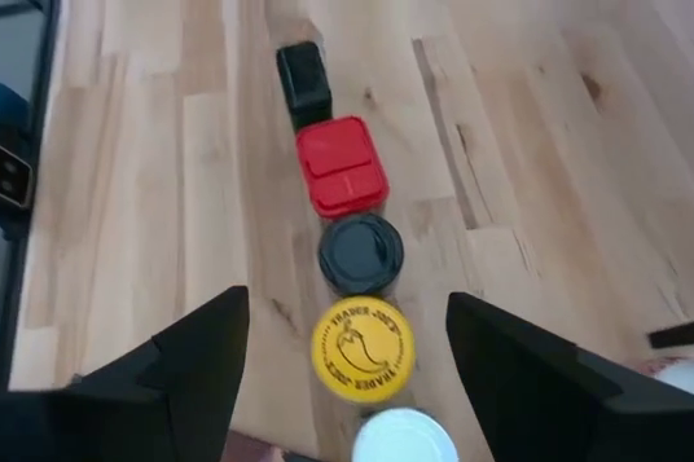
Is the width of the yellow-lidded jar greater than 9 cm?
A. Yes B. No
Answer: B
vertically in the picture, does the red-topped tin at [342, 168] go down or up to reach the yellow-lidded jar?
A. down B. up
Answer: A
